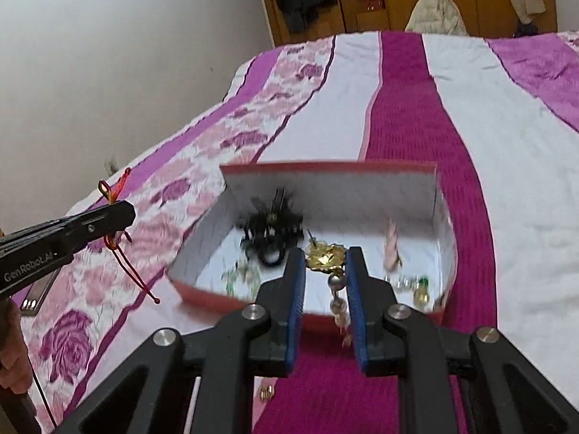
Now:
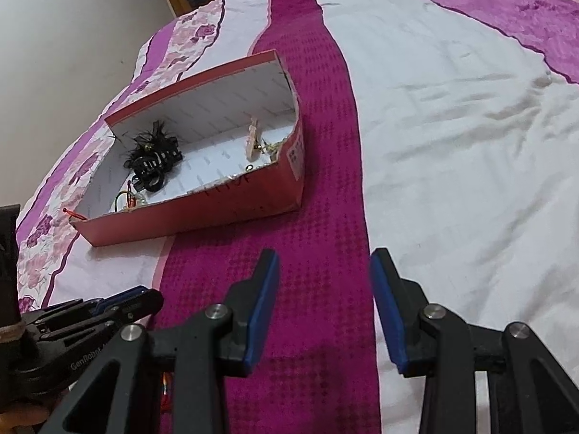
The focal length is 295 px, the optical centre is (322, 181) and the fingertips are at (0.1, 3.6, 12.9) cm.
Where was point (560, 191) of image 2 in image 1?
out of view
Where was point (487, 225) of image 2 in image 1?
out of view
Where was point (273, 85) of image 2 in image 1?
[421, 196]
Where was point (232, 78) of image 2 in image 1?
[381, 176]
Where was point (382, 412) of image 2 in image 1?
out of view
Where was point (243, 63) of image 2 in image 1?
[398, 167]
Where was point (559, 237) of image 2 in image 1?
out of view
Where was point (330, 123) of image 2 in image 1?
[466, 248]
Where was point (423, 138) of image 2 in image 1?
[550, 293]
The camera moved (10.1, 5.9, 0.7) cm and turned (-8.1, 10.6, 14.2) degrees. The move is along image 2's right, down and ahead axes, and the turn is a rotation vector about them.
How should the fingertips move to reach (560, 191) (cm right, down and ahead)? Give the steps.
In image 1: out of view, so can't triangulate
Depth ≈ 16.5 cm
Right of the camera ≈ 17.6 cm
Down from the camera ≈ 0.7 cm
From the fingertips = (right, down, depth) - fingertips = (17.6, 0.7, 16.5) - (0.1, 3.6, 12.9) = (17.5, -2.9, 3.6) cm
Would closing now pinch that exact spot? no
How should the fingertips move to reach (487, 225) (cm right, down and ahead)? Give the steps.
In image 1: out of view, so can't triangulate
Depth ≈ 17.0 cm
Right of the camera ≈ 10.8 cm
Down from the camera ≈ 2.8 cm
From the fingertips = (right, down, depth) - fingertips = (10.8, 2.8, 17.0) - (0.1, 3.6, 12.9) = (10.7, -0.8, 4.1) cm
Would closing now pinch that exact spot? no
